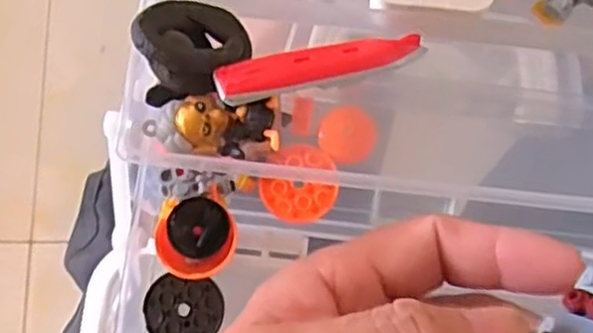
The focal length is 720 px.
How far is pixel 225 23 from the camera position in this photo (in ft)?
0.86

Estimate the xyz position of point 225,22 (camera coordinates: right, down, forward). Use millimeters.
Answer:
(-26, -52, 261)

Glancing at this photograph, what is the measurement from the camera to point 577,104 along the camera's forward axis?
354 millimetres

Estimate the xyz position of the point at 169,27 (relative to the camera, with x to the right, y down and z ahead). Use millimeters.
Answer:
(-43, -47, 247)

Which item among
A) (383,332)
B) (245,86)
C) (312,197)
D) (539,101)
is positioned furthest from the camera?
(539,101)

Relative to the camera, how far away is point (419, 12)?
25.0cm

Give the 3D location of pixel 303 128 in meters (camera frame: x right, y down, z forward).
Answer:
(0.003, -0.015, 0.295)

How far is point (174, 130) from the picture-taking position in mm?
247

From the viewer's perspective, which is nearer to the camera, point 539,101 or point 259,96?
point 259,96

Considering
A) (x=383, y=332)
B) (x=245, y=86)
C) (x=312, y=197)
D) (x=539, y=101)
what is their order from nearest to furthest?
(x=383, y=332) → (x=245, y=86) → (x=312, y=197) → (x=539, y=101)

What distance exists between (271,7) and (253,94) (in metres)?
0.04

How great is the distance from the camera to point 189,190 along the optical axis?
284 mm

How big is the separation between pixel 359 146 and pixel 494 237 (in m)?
0.08

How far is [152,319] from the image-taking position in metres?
0.29

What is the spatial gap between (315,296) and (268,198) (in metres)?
0.08

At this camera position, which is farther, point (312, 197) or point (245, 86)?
point (312, 197)

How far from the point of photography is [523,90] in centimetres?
35.9

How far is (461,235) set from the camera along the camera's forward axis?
230 millimetres

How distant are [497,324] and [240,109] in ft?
0.36

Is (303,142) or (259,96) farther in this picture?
(303,142)

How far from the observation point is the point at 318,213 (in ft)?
0.95

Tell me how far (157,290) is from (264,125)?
0.09 m

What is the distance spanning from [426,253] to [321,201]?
69mm
